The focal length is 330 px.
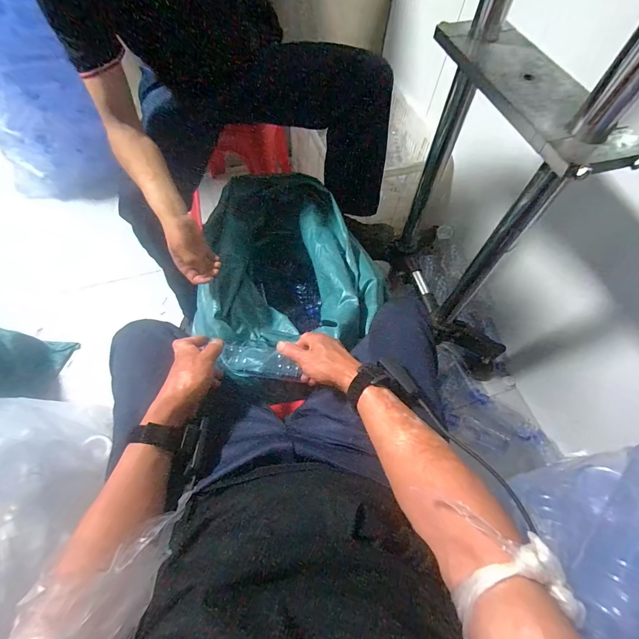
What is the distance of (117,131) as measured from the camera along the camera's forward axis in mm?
622

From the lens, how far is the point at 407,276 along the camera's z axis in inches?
39.37

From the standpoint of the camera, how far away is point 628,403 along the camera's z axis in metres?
0.78

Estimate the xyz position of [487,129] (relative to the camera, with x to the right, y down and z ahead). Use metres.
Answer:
(0.538, -0.610, 1.037)

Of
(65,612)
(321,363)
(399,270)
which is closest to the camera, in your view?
(65,612)

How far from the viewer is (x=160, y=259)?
0.88 metres

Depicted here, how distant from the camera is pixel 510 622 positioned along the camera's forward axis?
9.02 inches

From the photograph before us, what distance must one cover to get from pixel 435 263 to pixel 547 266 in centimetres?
34.0

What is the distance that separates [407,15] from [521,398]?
4.412 ft

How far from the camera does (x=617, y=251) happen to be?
0.71 m

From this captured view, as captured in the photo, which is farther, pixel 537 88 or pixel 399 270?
pixel 399 270

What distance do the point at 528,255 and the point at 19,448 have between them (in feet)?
3.83

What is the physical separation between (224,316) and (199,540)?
41.5cm

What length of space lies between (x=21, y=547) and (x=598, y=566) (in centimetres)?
58.6

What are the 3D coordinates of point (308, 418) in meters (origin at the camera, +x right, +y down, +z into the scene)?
(-0.016, 0.145, 0.482)

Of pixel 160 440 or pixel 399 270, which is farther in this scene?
pixel 399 270

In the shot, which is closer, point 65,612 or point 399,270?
point 65,612

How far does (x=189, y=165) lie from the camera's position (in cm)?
89.6

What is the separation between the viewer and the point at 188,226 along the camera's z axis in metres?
0.61

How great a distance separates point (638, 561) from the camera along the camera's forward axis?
26.3cm

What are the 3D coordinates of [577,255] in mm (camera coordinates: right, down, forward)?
(635, -156, 798)

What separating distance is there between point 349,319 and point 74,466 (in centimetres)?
49.4

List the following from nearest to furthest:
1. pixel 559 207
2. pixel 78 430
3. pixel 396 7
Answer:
pixel 78 430 < pixel 559 207 < pixel 396 7
